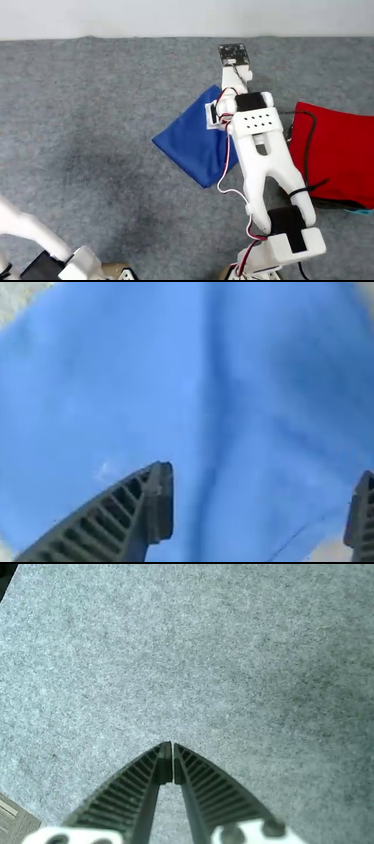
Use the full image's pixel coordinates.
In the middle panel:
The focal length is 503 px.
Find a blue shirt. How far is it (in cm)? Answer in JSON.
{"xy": [200, 374], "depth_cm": 21.2}
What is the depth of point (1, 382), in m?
0.215
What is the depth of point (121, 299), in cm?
21.3
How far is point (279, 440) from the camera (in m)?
0.210
